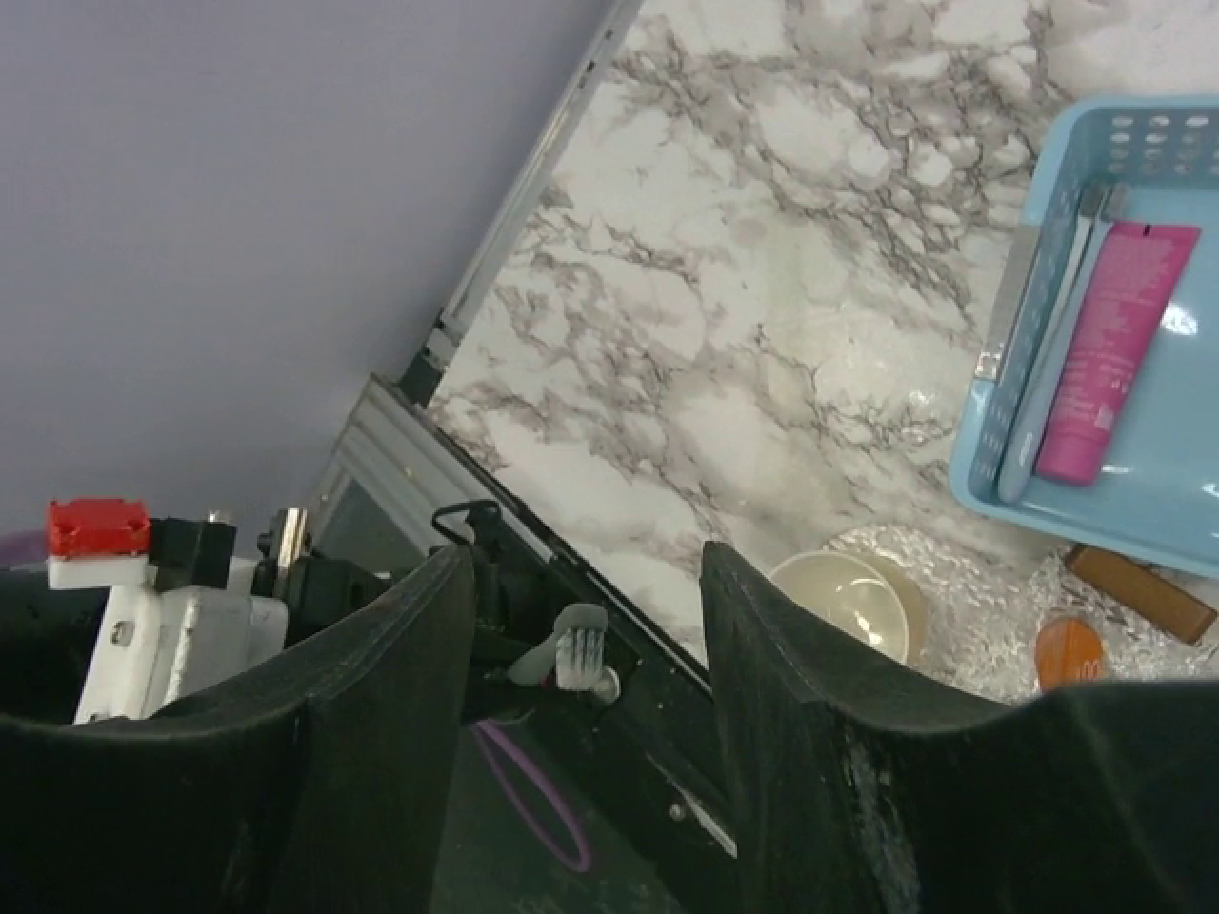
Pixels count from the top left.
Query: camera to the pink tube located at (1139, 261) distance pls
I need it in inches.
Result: 15.8 inches
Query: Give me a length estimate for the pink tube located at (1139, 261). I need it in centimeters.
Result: 15.1 centimeters
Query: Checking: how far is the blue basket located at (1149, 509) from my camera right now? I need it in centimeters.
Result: 39.5 centimeters
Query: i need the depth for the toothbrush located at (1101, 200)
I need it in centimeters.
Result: 40.9 centimeters
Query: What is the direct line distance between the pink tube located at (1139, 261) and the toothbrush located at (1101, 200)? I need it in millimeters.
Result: 40 millimeters
